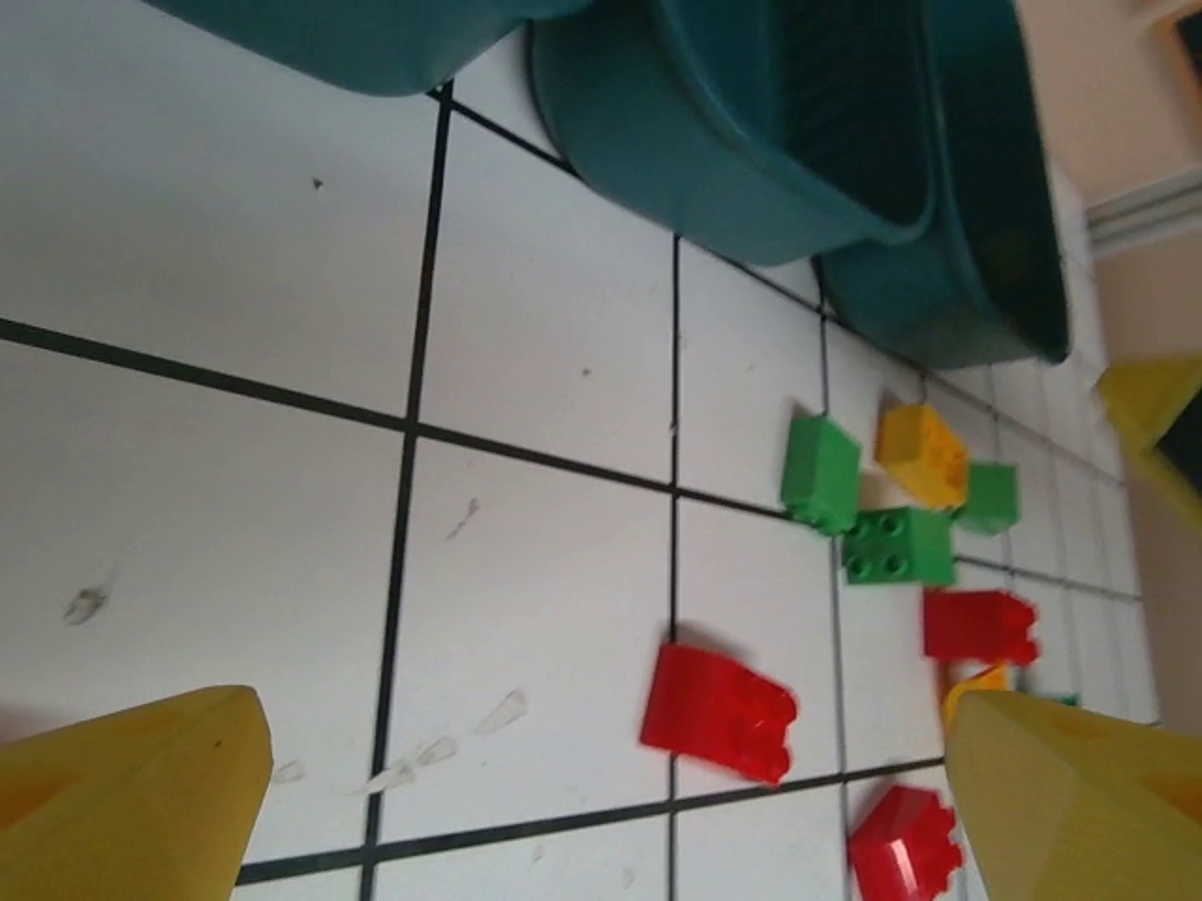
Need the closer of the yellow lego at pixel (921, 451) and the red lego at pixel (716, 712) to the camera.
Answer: red lego
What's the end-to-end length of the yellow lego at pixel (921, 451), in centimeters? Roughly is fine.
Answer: 6
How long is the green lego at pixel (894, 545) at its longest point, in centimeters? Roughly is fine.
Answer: 5
